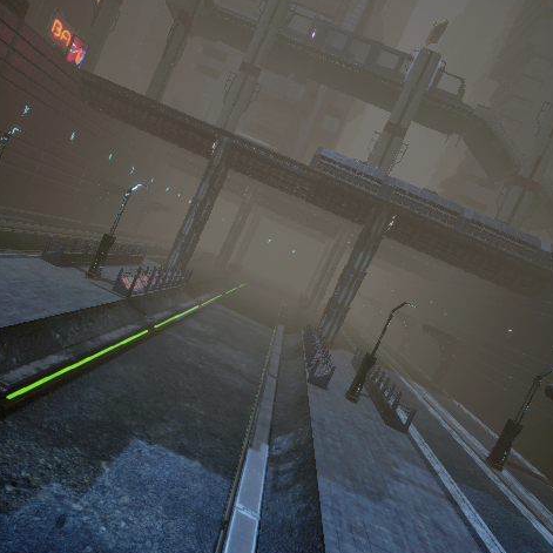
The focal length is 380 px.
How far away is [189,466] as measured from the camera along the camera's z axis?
33.9 feet

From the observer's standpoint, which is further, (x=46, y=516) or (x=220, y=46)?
(x=220, y=46)

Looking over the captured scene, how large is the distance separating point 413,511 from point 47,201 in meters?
34.4

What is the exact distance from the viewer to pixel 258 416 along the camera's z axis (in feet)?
44.6

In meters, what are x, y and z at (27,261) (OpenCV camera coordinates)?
(-11.98, -0.74, 17.47)

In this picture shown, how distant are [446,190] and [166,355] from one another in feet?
177

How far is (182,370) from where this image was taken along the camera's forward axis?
16272 millimetres

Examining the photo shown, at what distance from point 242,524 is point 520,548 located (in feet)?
31.8

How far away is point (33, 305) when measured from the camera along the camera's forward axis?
13.0 m

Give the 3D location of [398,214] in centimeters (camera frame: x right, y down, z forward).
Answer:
(906, -469, 2853)

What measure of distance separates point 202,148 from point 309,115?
28995mm

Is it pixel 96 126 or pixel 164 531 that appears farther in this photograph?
pixel 96 126

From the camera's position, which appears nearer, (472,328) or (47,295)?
(47,295)

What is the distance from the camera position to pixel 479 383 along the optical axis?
102 feet

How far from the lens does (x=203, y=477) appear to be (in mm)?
10188

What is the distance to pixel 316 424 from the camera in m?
14.3

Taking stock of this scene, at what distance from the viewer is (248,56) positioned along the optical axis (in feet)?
128

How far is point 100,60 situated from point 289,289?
5402cm

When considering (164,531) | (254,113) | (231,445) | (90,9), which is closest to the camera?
(164,531)

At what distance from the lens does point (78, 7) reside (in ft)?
126

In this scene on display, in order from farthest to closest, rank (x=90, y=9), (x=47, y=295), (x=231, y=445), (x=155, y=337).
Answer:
1. (x=90, y=9)
2. (x=155, y=337)
3. (x=47, y=295)
4. (x=231, y=445)

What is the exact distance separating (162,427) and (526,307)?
95.7 feet

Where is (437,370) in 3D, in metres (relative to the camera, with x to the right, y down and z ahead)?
(15.39, 9.01, 37.17)
